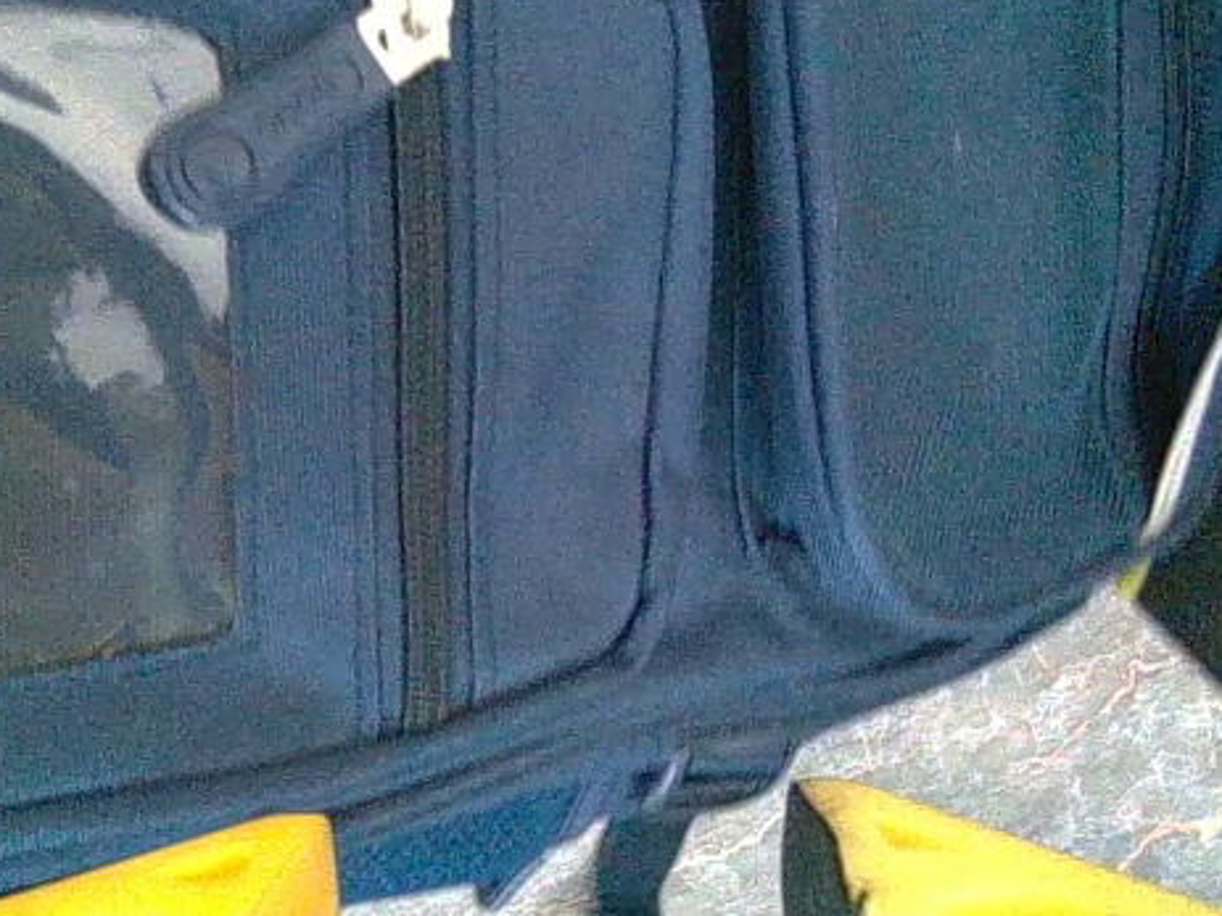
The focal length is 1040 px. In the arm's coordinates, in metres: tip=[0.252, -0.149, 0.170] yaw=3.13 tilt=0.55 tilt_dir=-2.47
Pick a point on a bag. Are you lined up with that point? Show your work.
Bag: pixel (426, 331)
Spot straight below the gripper: (371, 645)
Gap right in the picture ≈ 0.009 m
Gap up in the picture ≈ 0.046 m
Picture right, in the arm's axes = (cos(yaw), sin(yaw)) = (cos(3.13), sin(3.13)) = (-1.000, 0.012)
Picture up, in the arm's axes = (-sin(yaw), cos(yaw)) = (-0.012, -1.000)
Move = gap right × picture right + gap up × picture up = 0.009 × (-1.000, 0.012) + 0.046 × (-0.012, -1.000) = (-0.010, -0.046) m
New position = tip + move = (0.252, -0.149) + (-0.010, -0.046) = (0.242, -0.195) m
Length of the move = √((-0.010)² + (-0.046)²) = 0.047 m
Lined up (within 0.02 m)? 0.047 ≥ 0.02, so no
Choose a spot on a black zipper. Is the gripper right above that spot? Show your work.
Black zipper: pixel (418, 106)
Spot straight below the gripper: (371, 645)
Gap right in the picture ≈ 0.009 m
Gap up in the picture ≈ 0.078 m
Picture right, in the arm's axes = (cos(yaw), sin(yaw)) = (cos(3.13), sin(3.13)) = (-1.000, 0.012)
Picture up, in the arm's axes = (-sin(yaw), cos(yaw)) = (-0.012, -1.000)
Move = gap right × picture right + gap up × picture up = 0.009 × (-1.000, 0.012) + 0.078 × (-0.012, -1.000) = (-0.010, -0.078) m
New position = tip + move = (0.252, -0.149) + (-0.010, -0.078) = (0.242, -0.227) m
Length of the move = √((-0.010)² + (-0.078)²) = 0.079 m
Lined up (within 0.02 m)? 0.079 ≥ 0.02, so no
